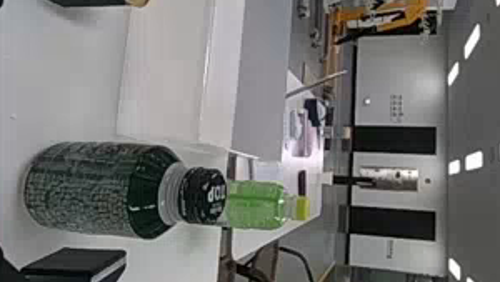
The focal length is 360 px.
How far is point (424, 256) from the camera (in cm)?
717.7
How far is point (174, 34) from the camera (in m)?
0.326
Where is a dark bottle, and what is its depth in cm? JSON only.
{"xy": [119, 189], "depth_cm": 22.5}
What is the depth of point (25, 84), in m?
0.246
